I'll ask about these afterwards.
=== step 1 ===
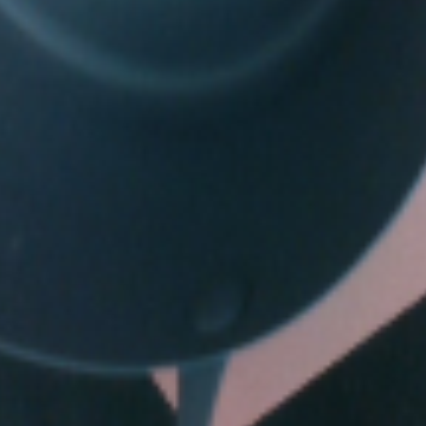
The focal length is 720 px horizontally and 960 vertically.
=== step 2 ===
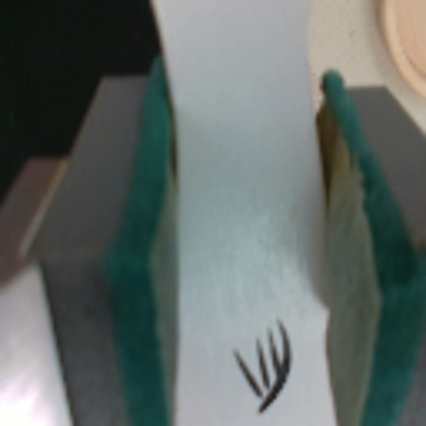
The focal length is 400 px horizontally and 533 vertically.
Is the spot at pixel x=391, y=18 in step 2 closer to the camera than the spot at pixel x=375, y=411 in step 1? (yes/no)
No

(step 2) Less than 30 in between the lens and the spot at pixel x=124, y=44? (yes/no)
Yes

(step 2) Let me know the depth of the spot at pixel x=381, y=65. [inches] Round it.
13

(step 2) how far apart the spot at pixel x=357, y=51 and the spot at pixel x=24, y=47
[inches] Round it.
10

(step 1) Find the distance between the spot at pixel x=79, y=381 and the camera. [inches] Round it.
10

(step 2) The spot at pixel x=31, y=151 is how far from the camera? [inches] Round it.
14

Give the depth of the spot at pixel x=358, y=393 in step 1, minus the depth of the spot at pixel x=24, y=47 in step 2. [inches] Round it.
-2

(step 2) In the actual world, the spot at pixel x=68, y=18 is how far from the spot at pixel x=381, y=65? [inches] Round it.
10

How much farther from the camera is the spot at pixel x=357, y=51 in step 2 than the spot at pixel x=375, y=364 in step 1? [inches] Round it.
3

